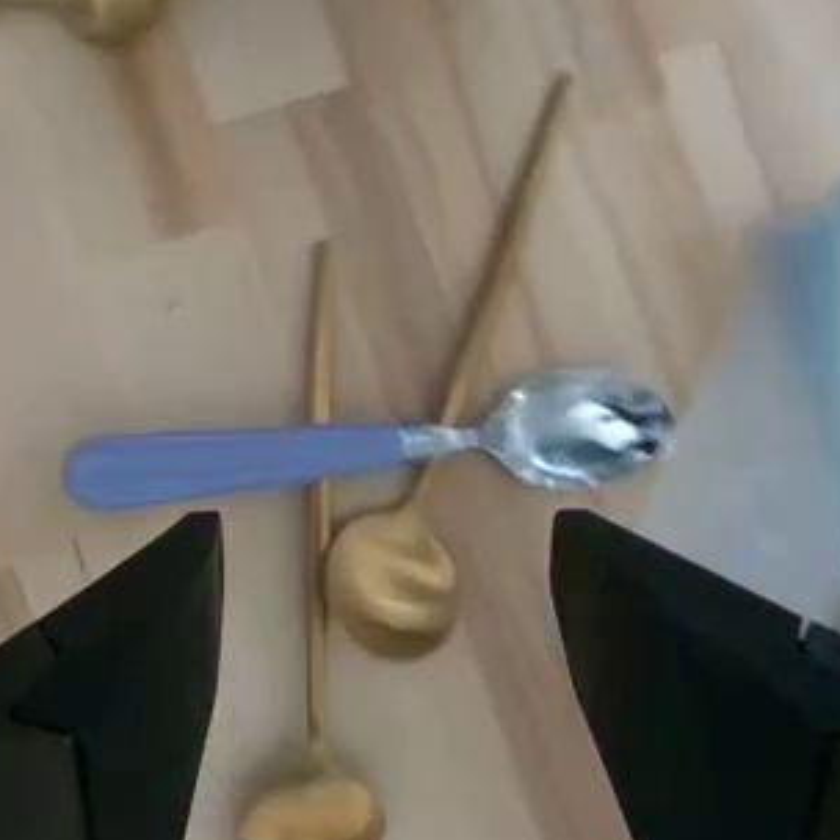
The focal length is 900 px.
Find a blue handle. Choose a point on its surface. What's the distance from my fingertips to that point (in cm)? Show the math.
Where the fingertips would meet: at (405, 539), depth ≈ 10.9 cm
Blue handle: at (352, 451), depth ≈ 23.4 cm
Ahead = object depth - fingertip depth = 23.4 - 10.9 = 12.5 cm
Right of the fingertips ≈ -0.2 cm
Down from the fingertips ≈ -0.1 cm
Total distance = √(ahead² + right² + down²) = √(12.5² + (-0.2)² + (-0.1)²) = 12.5 cm
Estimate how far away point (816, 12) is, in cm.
28.9
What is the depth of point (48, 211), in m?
0.234
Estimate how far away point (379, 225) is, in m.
0.254
